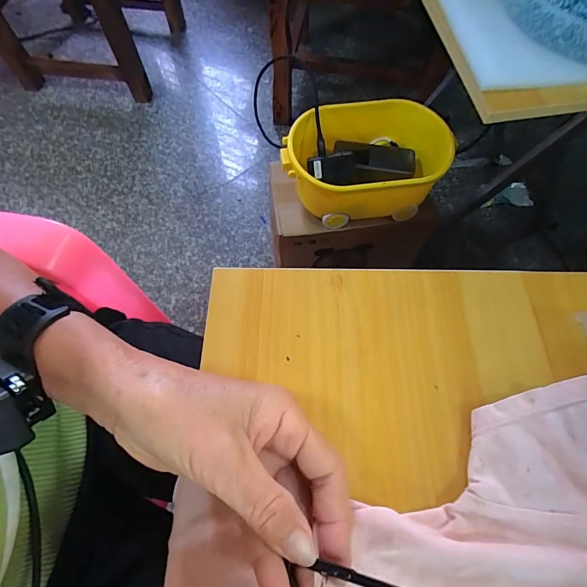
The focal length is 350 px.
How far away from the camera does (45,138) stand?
1.018 metres

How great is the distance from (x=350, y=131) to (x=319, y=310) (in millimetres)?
423

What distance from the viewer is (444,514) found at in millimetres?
195

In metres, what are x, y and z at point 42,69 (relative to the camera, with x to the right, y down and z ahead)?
(-0.750, -0.669, 1.062)

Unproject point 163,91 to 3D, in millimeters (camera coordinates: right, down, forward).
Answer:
(-404, -627, 1103)

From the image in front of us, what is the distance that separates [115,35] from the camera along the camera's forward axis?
38.30 inches

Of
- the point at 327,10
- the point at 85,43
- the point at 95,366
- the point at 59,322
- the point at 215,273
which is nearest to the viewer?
the point at 95,366

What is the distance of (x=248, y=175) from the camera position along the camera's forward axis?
0.985 m

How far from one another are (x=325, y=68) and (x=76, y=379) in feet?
3.698

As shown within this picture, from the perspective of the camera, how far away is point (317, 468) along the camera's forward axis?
6.91 inches

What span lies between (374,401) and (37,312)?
8.21 inches

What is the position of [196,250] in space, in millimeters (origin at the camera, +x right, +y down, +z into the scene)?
(-242, -109, 888)

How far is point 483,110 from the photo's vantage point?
0.336 metres

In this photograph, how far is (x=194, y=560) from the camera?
7.43 inches

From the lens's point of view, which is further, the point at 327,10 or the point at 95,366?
the point at 327,10

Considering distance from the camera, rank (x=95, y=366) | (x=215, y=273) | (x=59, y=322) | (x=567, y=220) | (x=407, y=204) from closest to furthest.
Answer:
1. (x=95, y=366)
2. (x=59, y=322)
3. (x=215, y=273)
4. (x=407, y=204)
5. (x=567, y=220)

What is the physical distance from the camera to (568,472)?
20.0 cm

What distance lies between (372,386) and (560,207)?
901mm

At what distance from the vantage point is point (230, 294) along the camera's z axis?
26.2 cm

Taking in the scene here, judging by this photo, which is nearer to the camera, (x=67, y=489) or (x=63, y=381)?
(x=63, y=381)

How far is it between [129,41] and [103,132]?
26.0 centimetres

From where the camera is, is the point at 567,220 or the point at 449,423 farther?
the point at 567,220

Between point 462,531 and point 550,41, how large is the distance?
42.8 centimetres
